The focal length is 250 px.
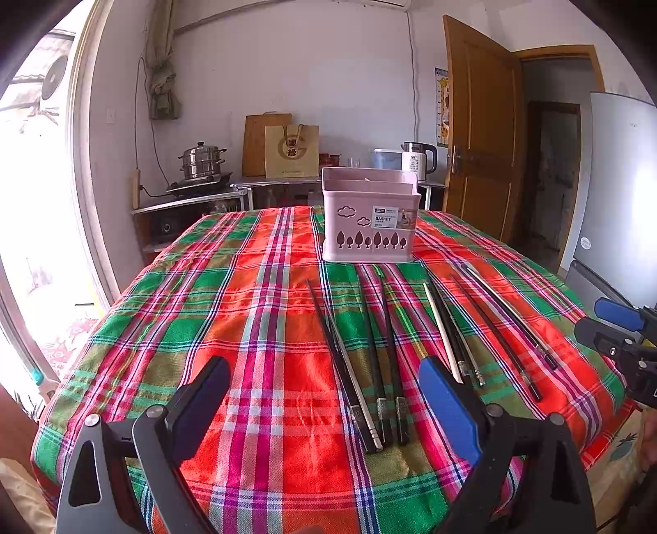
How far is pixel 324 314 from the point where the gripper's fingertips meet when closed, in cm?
14.3

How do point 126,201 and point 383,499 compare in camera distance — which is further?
point 126,201

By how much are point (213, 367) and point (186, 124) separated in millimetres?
1895

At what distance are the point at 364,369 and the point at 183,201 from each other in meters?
1.30

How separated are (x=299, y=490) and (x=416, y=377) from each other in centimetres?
13.2

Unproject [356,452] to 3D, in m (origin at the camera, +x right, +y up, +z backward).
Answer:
(0.020, -0.108, -0.139)

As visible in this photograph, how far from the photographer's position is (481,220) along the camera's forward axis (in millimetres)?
1480

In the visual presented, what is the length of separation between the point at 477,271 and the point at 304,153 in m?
1.26

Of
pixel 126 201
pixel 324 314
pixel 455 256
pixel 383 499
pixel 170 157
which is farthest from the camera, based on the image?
pixel 170 157

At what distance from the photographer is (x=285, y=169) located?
1.33 metres

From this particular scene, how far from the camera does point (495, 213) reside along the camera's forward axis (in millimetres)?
1480

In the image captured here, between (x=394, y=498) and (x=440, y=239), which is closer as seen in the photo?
(x=394, y=498)

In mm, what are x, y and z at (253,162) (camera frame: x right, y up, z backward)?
(-470, 819, -1471)

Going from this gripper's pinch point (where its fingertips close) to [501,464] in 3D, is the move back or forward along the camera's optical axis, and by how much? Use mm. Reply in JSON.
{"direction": "back", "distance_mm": 89}

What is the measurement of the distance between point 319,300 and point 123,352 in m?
0.24

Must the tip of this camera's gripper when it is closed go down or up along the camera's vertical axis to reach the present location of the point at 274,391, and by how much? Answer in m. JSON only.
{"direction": "down", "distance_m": 0.046}

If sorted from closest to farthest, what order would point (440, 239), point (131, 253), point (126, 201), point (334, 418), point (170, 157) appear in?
point (334, 418) < point (440, 239) < point (126, 201) < point (131, 253) < point (170, 157)

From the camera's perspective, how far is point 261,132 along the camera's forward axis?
1390 millimetres

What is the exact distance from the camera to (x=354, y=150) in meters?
1.56

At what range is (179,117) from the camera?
4.065 feet

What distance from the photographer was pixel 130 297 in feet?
0.95

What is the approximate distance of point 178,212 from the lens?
129.3 cm

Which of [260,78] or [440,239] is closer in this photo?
[440,239]

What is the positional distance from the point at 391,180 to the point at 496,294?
26.2 cm

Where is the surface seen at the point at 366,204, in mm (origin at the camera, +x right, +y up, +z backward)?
(59, 119, -346)

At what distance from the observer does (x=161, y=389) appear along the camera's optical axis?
0.17m

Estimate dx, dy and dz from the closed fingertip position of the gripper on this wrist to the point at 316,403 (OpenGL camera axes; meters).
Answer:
(-0.007, -0.052, -0.045)
